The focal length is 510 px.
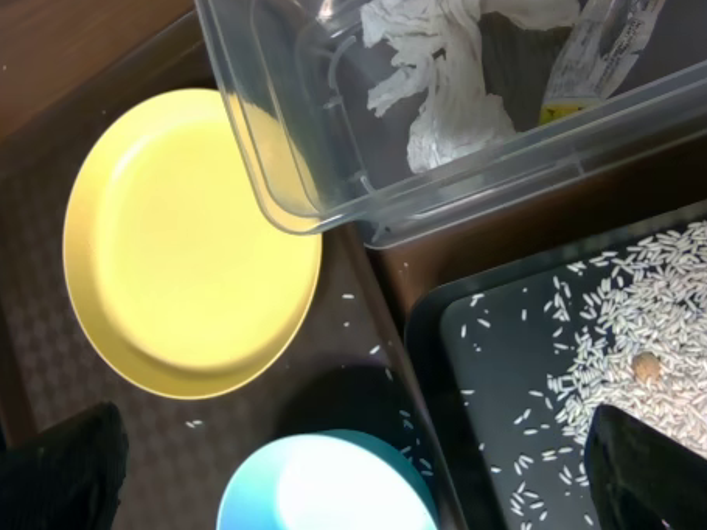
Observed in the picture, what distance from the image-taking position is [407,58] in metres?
0.25

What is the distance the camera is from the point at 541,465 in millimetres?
251

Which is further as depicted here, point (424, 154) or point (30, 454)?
point (424, 154)

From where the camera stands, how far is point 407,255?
0.28 meters

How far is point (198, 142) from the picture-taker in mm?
315

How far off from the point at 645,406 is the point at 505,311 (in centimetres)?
7.6

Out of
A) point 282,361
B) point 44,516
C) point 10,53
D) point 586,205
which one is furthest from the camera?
point 10,53

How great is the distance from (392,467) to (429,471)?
0.123 feet

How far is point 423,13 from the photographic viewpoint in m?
0.25

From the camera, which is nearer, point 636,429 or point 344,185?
point 636,429

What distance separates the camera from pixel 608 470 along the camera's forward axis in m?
0.08

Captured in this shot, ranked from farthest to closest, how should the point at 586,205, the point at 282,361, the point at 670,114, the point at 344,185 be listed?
the point at 282,361 > the point at 344,185 > the point at 586,205 > the point at 670,114

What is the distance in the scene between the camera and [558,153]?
238mm

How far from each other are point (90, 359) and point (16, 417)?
0.263 ft

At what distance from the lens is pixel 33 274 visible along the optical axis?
0.36 metres

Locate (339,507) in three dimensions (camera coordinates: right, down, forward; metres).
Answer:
(-0.008, 0.137, 0.285)

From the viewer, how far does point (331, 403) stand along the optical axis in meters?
0.29

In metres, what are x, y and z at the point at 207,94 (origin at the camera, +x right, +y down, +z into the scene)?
(-0.087, -0.102, 0.298)

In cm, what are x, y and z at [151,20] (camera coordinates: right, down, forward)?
(-13.6, -16.4, 33.6)

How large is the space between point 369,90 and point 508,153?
131 millimetres

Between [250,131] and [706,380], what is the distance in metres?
0.23

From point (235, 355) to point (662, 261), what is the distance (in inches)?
9.22

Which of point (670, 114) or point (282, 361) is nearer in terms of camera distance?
point (670, 114)
